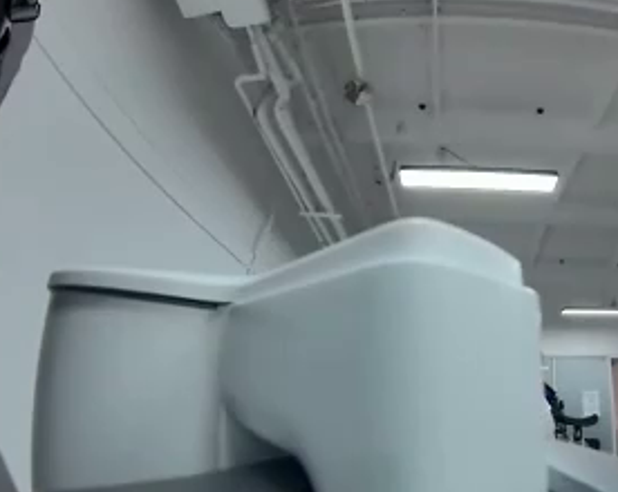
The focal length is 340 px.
The range from the camera to the point at [242, 135] is 9 feet.
The range from the camera to the point at [296, 204] is 12 feet.
The range from the camera to the point at [462, 184] is 7 feet.
The range from the camera to the point at [236, 92] is 8 feet.
The range from the camera to the point at [348, 168] is 11 feet.
The range from the camera to the point at [507, 206] is 11 feet.
